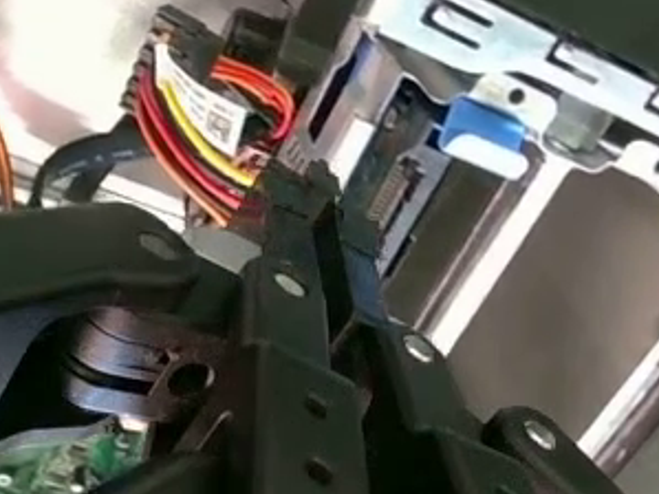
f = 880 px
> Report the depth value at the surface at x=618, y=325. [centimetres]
24.0
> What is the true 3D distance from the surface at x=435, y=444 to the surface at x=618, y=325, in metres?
0.152
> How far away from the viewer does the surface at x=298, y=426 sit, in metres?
0.088
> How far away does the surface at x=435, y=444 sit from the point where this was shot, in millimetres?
102
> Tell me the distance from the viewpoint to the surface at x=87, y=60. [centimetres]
31.0
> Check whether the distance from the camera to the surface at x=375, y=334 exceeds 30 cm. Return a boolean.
False
